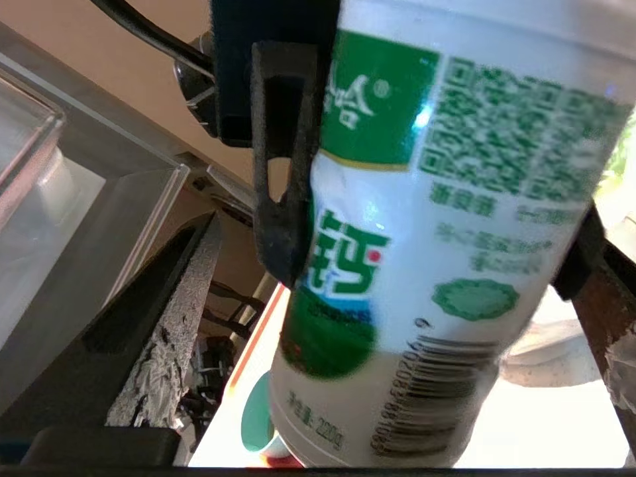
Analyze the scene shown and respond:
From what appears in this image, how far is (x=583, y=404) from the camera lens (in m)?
0.28

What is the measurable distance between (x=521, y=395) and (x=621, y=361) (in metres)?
0.27

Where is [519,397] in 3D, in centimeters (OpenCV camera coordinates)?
(15.3, 12.1, 31.8)

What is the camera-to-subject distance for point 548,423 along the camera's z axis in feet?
0.96

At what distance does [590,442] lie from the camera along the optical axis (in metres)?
0.27

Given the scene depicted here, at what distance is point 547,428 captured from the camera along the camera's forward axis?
0.29 meters

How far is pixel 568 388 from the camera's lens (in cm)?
29.4

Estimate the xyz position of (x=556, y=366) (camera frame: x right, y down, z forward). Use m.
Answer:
(0.173, 0.093, 0.301)

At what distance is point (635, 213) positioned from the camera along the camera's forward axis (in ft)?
0.90

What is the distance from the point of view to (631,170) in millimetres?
295

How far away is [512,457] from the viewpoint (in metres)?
0.30

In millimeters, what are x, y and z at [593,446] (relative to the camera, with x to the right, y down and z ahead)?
(178, 135, 265)

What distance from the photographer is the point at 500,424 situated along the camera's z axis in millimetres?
321
